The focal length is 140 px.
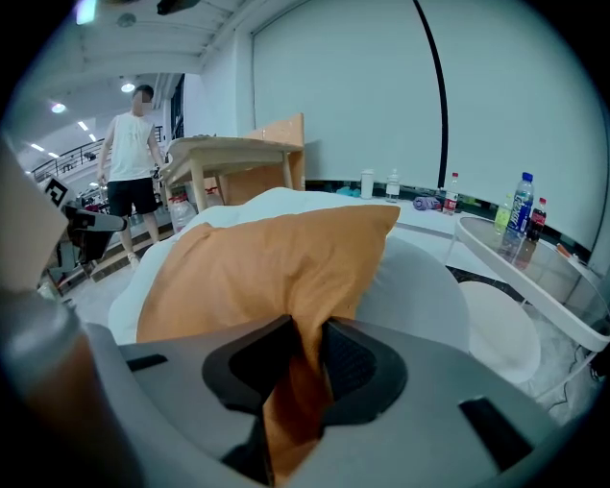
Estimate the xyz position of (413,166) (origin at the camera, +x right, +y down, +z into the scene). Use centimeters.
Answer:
(68.4, -48.9, 71.5)

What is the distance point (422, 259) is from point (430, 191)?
86.4 cm

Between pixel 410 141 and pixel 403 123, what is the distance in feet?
0.412

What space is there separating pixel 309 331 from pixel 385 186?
3.704 ft

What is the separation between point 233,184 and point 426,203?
1.738m

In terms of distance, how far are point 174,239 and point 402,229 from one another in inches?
42.85

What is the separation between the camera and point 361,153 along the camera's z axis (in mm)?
877

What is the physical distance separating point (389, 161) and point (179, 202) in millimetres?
1758

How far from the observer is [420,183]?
2.397ft

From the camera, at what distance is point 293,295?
0.106 m

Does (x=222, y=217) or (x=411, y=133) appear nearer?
(x=222, y=217)

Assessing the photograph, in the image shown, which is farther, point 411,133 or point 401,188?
point 401,188

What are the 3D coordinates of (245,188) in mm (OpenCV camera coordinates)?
(-614, -569, 1370)

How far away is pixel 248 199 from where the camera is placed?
1404mm

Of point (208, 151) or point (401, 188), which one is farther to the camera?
point (401, 188)

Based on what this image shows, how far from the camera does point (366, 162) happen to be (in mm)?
888

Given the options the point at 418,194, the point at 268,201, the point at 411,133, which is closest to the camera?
the point at 268,201

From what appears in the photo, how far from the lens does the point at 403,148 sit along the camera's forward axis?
70.2 centimetres

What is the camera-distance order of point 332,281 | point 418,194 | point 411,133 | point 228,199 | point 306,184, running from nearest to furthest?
point 332,281 → point 411,133 → point 418,194 → point 306,184 → point 228,199

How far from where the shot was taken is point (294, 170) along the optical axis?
0.968 metres

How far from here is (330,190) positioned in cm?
117.1

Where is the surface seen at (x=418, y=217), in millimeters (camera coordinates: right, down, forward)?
(614, -144, 656)

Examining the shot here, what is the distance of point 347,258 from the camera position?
11.3 cm
